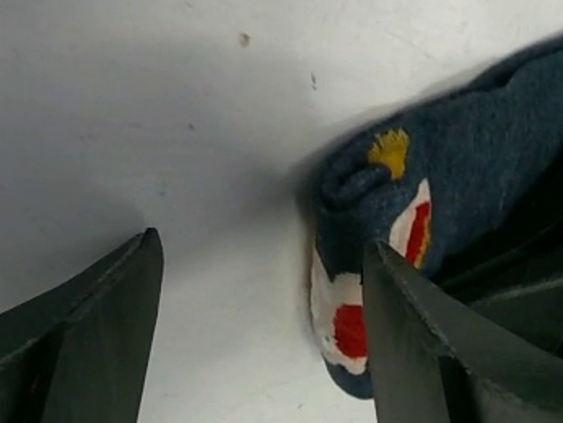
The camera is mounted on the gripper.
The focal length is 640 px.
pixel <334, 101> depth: 0.17 m
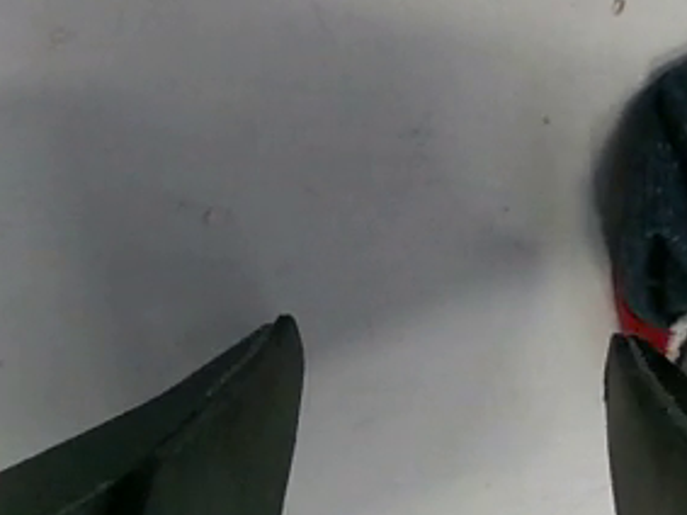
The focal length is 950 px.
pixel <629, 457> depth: 0.12 m
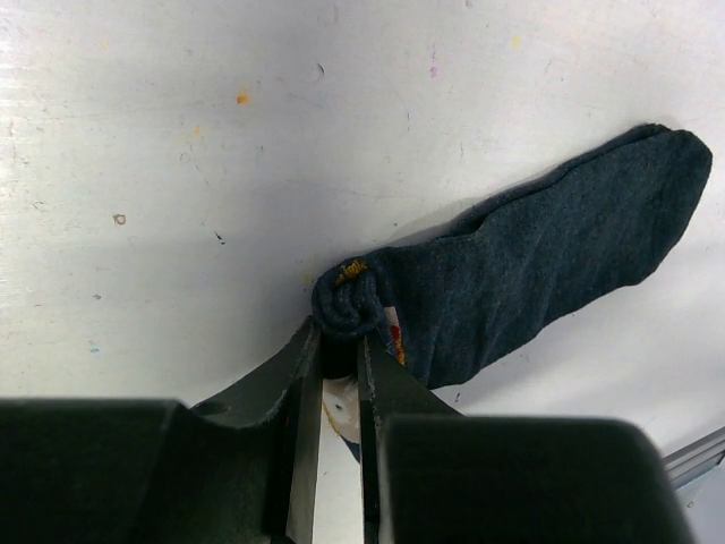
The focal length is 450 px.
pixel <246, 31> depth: 0.10 m
